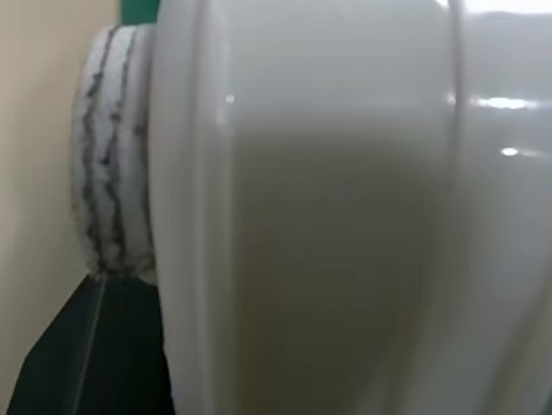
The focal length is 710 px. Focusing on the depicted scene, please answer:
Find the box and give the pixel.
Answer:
(367, 182)

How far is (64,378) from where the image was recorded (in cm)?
6.3

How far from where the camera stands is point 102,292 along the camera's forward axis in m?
0.071

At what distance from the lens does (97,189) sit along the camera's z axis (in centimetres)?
5.6

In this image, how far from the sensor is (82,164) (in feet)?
0.184

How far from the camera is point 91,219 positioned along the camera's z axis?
5.7cm

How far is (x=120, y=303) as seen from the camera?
6.9cm
